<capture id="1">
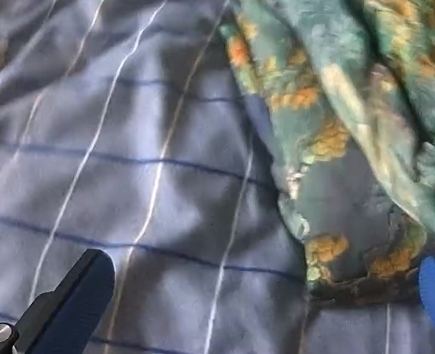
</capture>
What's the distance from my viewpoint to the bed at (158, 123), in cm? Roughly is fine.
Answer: 22 cm.
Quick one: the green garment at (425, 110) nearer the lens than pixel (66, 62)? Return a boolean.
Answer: True
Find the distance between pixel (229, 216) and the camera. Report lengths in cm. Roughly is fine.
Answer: 20 cm.
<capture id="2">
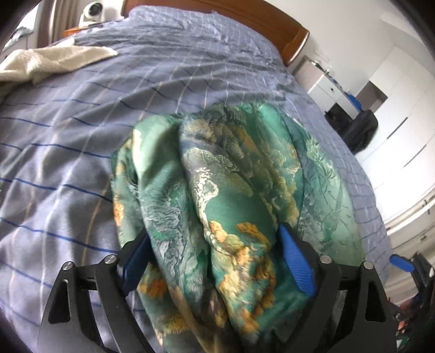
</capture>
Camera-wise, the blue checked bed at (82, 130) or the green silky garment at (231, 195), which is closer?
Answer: The green silky garment.
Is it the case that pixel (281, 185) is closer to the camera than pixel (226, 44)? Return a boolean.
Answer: True
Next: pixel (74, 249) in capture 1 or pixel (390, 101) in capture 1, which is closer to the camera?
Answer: Pixel (390, 101) in capture 1.
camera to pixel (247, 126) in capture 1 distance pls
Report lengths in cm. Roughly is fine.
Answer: 22 cm.
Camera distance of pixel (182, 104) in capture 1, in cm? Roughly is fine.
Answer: 23 cm.
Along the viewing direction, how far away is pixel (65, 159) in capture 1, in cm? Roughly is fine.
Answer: 20 cm.
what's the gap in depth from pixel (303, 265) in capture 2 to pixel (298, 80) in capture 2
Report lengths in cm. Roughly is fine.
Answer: 141 cm.
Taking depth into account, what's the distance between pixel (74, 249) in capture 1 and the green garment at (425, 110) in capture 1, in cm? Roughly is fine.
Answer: 18 cm.
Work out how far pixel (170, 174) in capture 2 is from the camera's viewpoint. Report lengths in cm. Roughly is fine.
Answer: 10 cm.
